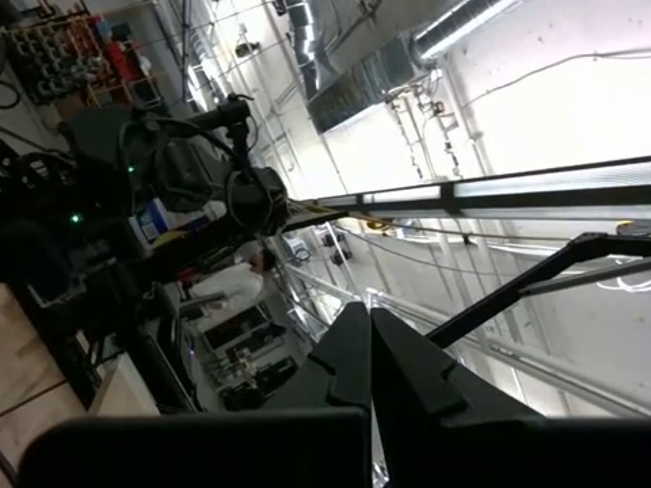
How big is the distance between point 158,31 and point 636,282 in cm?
475.7

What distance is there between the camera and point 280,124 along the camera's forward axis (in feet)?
16.42

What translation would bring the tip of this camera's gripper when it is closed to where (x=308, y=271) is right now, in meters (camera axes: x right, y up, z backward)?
(-0.209, -0.309, -5.073)

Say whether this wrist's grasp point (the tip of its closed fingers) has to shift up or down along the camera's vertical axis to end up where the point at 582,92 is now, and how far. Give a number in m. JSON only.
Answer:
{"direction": "up", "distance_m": 0.788}

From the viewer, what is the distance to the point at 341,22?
144.10 inches

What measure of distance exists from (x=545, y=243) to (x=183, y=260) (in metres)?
2.57

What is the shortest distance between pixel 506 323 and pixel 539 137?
1.51m

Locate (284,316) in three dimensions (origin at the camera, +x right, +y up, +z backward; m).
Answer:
(-0.459, -0.811, -4.910)

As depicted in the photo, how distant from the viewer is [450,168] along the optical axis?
10.345 feet

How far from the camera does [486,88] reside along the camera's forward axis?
2.72m

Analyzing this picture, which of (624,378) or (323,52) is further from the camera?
(323,52)

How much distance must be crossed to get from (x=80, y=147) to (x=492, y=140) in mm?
2811

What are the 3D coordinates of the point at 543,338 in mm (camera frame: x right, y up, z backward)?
(1563, -678, -3105)

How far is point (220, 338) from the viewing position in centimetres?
467.8

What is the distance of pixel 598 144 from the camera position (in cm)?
221.0

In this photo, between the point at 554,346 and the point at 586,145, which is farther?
the point at 554,346

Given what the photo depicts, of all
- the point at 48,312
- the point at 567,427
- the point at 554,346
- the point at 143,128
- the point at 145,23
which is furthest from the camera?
the point at 145,23

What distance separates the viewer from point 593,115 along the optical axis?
86.11 inches

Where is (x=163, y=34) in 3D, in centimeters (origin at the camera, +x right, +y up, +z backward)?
(-169.2, 218.8, -461.4)

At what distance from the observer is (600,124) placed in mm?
2172

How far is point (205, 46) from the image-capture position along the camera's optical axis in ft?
15.63

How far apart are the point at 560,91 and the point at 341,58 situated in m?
2.09

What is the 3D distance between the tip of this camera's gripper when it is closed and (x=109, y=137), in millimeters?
337

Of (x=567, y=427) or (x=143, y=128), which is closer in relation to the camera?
(x=567, y=427)

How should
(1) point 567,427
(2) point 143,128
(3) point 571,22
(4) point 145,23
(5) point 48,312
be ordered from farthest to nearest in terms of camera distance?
(4) point 145,23, (3) point 571,22, (5) point 48,312, (2) point 143,128, (1) point 567,427

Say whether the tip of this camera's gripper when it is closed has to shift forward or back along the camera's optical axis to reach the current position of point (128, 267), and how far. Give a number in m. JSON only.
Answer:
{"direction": "forward", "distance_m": 0.578}

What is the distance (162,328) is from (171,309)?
0.05 m
